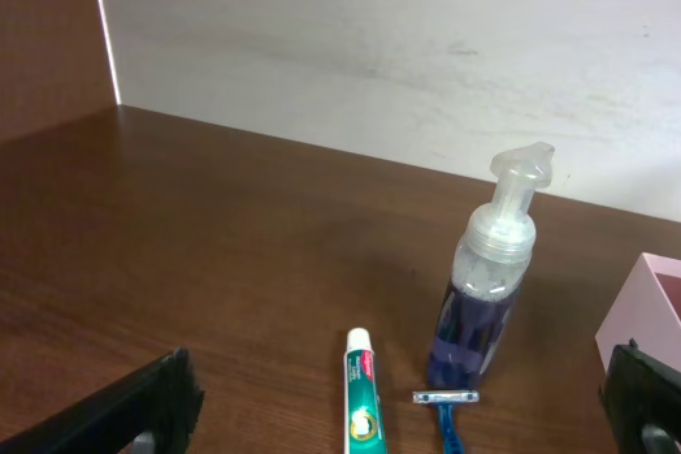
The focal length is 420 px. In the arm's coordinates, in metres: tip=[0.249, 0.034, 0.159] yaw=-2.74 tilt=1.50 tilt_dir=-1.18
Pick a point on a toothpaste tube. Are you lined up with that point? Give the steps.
Toothpaste tube: pixel (361, 427)
Going straight down, the gripper lands: below the image
Error right in the image ≈ 0.000 m
Error up in the image ≈ 0.087 m
Image right, in the arm's axes = (cos(yaw), sin(yaw)) = (cos(-2.74), sin(-2.74)) = (-0.920, -0.391)
Image up, in the arm's axes = (-sin(yaw), cos(yaw)) = (0.391, -0.920)
Move = error right * image right + error up * image up = 0.000 * (-0.920, -0.391) + 0.087 * (0.391, -0.920) = (0.034, -0.080) m
Goal = tip + move = (0.249, 0.034) + (0.034, -0.080) = (0.283, -0.046) m
Distance to move = sqrt(0.034^2 + (-0.080)^2) = 0.087 m
Lined up (within 0.02 m)? 0.087 >= 0.02, so no
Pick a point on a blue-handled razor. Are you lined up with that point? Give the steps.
Blue-handled razor: pixel (443, 400)
Going straight down, the gripper lands: below the image
Error right in the image ≈ 0.053 m
Error up in the image ≈ 0.121 m
Image right, in the arm's axes = (cos(yaw), sin(yaw)) = (cos(-2.74), sin(-2.74)) = (-0.920, -0.391)
Image up, in the arm's axes = (-sin(yaw), cos(yaw)) = (0.391, -0.920)
Move = error right * image right + error up * image up = 0.053 * (-0.920, -0.391) + 0.121 * (0.391, -0.920) = (-0.001, -0.132) m
Goal = tip + move = (0.249, 0.034) + (-0.001, -0.132) = (0.248, -0.098) m
Distance to move = sqrt((-0.001)^2 + (-0.132)^2) = 0.132 m
Lined up (within 0.02 m)? 0.132 >= 0.02, so no
